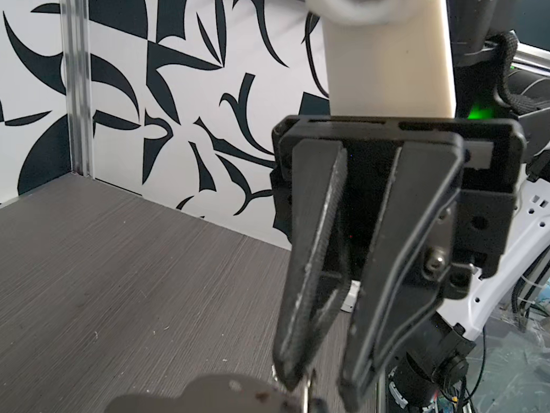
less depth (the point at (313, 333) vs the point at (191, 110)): The point at (313, 333).
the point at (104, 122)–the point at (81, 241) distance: 301 millimeters.
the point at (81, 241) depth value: 654 millimeters.
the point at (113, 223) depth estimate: 716 millimeters.
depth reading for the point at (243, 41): 689 millimeters.
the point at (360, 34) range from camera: 122 millimeters.
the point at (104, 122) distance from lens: 837 millimeters.
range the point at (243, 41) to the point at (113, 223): 411 millimeters.
